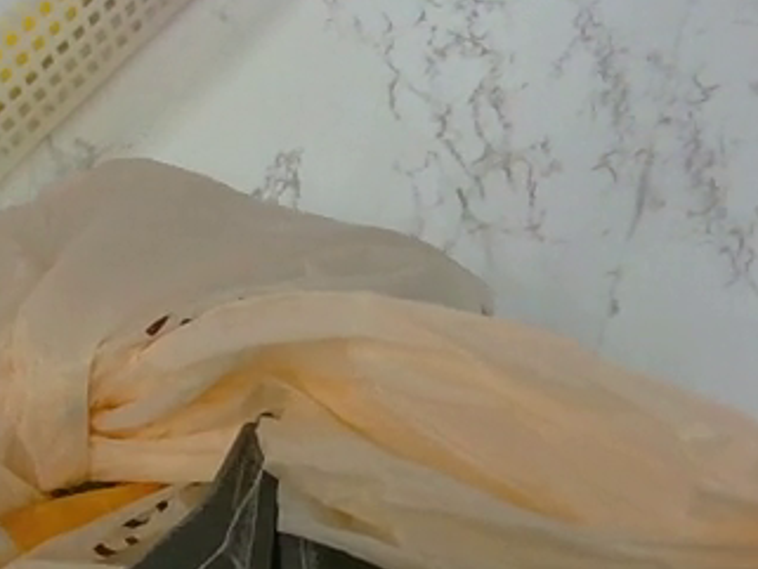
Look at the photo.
Is the plastic bag near (15, 395) right or left of the gripper's fingertips from this viewpoint? left
If the gripper moves 10 millimeters forward, will its fingertips undershoot the plastic bag near (15, 395)? yep
